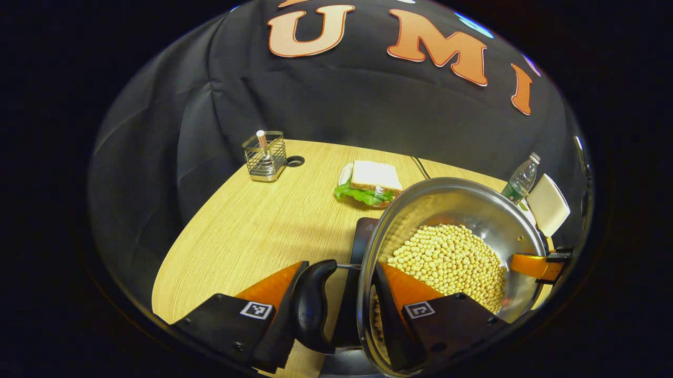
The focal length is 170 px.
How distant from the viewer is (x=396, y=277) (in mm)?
103

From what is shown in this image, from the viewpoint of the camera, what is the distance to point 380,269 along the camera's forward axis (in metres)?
0.117

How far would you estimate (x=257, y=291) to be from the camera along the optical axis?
0.271 ft

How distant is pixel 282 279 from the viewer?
0.106m

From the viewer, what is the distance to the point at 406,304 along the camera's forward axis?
68mm

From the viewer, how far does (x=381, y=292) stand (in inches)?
3.50

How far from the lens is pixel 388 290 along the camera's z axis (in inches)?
3.48
